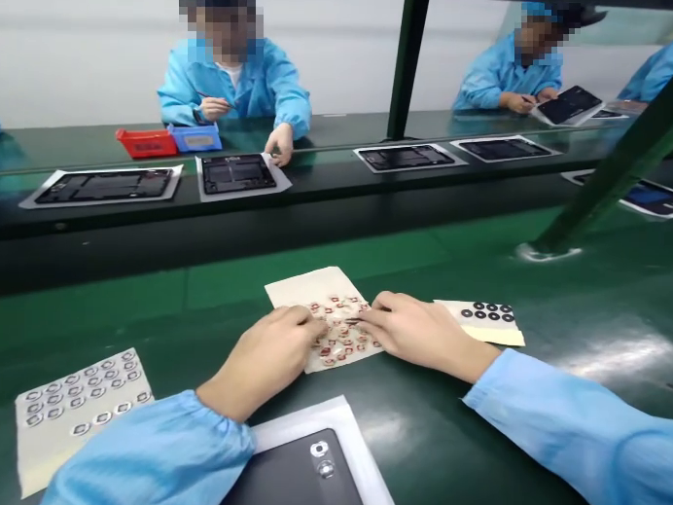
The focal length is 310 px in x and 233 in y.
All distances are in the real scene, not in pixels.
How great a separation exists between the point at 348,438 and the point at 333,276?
0.884 feet

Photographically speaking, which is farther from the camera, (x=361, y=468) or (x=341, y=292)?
(x=341, y=292)

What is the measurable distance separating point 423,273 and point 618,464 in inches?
12.99

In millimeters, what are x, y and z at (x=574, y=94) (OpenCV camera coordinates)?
(979, -854, 1219)

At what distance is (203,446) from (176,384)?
6.37 inches

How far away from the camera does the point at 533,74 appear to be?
1269 millimetres

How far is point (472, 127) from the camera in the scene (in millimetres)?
1249

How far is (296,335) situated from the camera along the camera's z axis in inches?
12.39

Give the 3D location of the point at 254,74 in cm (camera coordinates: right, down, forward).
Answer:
(-25.8, -75.3, 102.7)

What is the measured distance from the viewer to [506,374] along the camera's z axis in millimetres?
277

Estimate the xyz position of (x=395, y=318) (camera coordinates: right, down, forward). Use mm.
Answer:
(65, 96, 331)

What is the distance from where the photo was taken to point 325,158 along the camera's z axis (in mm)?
1100

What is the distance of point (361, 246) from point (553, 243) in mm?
334

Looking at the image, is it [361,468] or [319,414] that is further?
[319,414]

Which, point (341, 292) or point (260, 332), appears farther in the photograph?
point (341, 292)

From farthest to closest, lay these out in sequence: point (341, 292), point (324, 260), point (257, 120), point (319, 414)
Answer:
point (257, 120) → point (324, 260) → point (341, 292) → point (319, 414)

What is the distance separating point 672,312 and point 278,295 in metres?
0.588

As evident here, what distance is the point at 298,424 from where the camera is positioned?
303mm

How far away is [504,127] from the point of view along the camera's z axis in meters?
1.324

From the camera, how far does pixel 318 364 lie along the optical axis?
0.367m

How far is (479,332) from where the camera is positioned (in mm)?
392

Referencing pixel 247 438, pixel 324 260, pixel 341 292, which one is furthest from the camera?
pixel 324 260

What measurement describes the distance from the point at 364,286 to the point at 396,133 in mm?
757
